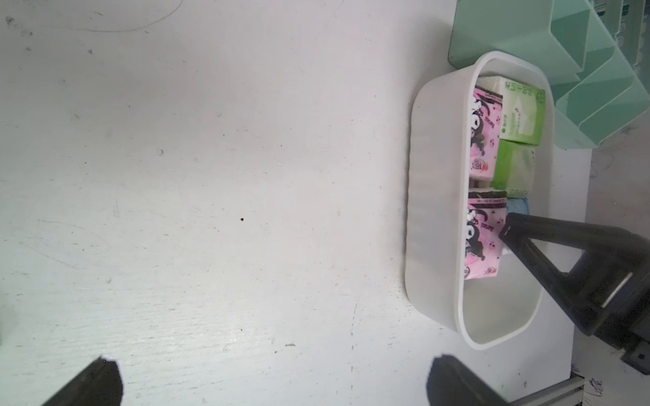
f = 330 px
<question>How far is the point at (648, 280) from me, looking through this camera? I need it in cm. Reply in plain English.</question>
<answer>Seen from the camera, the point at (648, 280) lies at a depth of 25.5 cm.</answer>
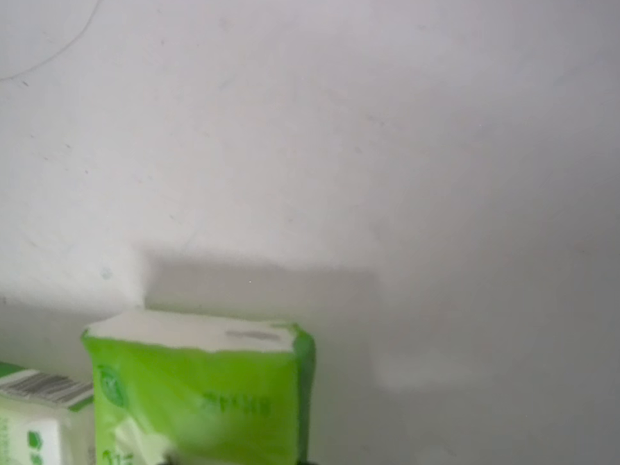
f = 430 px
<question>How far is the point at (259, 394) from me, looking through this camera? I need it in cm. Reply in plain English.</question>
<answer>Seen from the camera, the point at (259, 394) lies at a depth of 7.8 cm.</answer>
